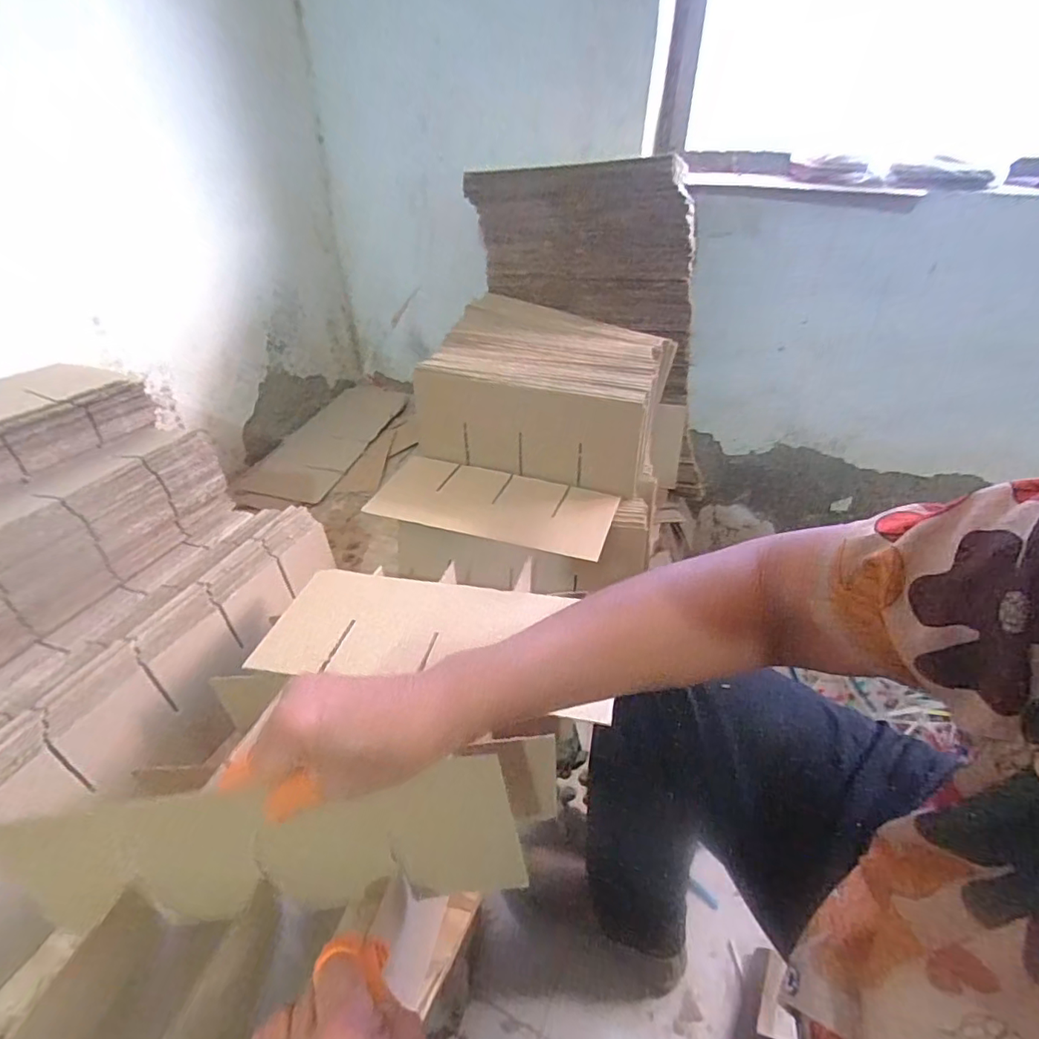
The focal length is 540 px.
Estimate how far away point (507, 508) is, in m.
0.702
